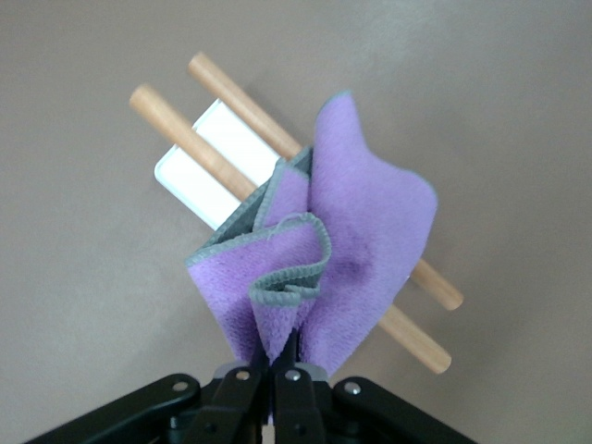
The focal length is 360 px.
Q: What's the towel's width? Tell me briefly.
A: Around 8.9 cm, I'd say.
